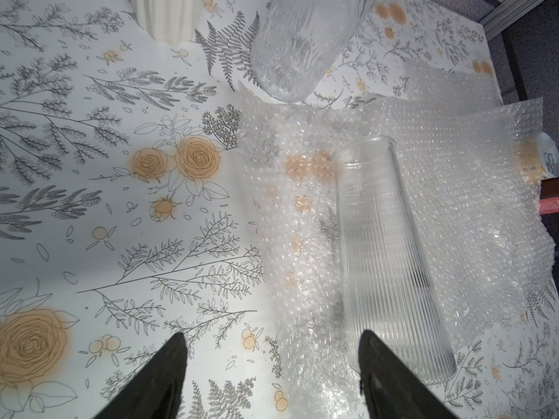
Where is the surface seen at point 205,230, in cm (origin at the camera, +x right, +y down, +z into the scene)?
(-6.7, 1.8, 21.0)

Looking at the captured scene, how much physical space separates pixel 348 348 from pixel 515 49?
2.472 ft

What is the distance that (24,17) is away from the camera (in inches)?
7.04

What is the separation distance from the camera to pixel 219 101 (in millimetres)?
239

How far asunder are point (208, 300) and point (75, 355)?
0.093m

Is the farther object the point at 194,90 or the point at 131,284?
the point at 194,90

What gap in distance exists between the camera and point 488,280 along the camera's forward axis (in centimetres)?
34.6

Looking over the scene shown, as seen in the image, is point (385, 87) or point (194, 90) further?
point (385, 87)

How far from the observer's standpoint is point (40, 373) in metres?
0.148

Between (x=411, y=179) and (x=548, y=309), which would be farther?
(x=548, y=309)

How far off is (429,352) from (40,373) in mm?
282

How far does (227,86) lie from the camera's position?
0.246m

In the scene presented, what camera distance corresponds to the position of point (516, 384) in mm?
361

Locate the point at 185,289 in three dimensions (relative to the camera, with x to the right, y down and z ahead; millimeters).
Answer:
(-79, 63, 195)

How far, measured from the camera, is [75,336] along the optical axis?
159mm

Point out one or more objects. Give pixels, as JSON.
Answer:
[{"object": "vase", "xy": [387, 267]}]

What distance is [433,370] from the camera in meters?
0.189

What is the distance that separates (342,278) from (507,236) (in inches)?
11.93
